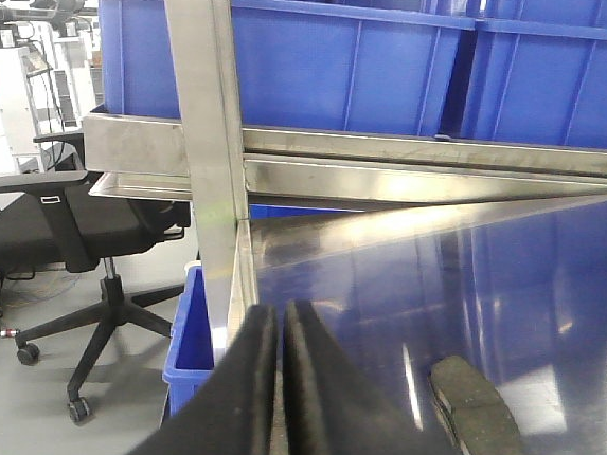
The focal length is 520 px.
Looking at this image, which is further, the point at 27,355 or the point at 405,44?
the point at 27,355

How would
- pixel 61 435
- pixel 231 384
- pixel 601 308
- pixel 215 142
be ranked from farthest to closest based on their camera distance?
pixel 61 435 > pixel 215 142 > pixel 601 308 > pixel 231 384

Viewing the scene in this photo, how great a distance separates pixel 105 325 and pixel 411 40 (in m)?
1.253

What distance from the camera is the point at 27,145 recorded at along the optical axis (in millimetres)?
1913

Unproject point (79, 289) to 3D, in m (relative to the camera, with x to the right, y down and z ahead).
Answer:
(-0.852, 0.236, 1.978)

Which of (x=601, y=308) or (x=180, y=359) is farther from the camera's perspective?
(x=180, y=359)

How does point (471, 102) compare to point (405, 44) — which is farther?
point (471, 102)

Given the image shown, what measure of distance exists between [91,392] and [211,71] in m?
1.240

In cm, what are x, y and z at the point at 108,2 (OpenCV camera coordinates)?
(-22.4, -25.9, 58.7)

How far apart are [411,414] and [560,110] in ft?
1.736

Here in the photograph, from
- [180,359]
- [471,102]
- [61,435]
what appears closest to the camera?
[471,102]

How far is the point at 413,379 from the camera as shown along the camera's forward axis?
0.359 m

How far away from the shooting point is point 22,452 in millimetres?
1309

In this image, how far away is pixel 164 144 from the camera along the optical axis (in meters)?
0.620

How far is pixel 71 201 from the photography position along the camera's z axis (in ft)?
4.706

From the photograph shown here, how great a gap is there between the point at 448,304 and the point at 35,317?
174.5 centimetres

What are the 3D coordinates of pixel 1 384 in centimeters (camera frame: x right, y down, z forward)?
(-88.7, 46.2, 152.9)

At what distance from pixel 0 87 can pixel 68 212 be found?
36.44 inches

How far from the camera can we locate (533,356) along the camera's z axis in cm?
37.7

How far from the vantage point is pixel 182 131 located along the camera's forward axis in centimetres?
61.4

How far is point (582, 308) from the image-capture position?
42.8 cm

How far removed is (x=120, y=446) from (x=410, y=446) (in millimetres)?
1437

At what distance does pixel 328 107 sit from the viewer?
0.673 meters
